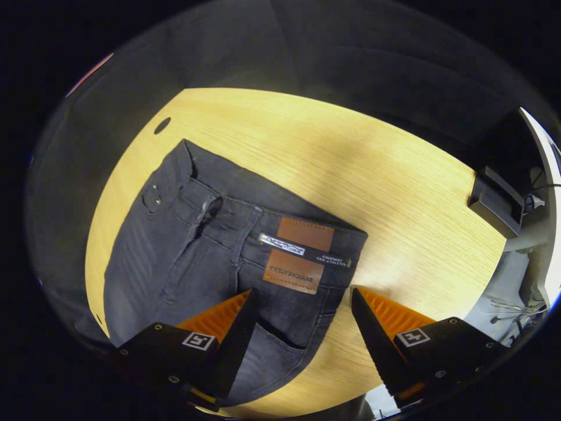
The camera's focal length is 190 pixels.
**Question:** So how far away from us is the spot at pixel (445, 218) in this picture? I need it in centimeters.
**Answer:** 12.8 cm

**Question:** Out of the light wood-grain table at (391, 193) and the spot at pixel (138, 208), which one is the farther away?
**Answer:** the spot at pixel (138, 208)

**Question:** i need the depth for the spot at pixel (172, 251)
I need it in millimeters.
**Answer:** 188 mm

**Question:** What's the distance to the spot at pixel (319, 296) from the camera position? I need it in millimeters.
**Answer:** 137 mm

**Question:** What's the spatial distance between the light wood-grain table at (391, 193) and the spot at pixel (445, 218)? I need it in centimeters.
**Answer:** 6.4 cm

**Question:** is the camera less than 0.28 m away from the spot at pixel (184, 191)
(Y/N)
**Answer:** Y

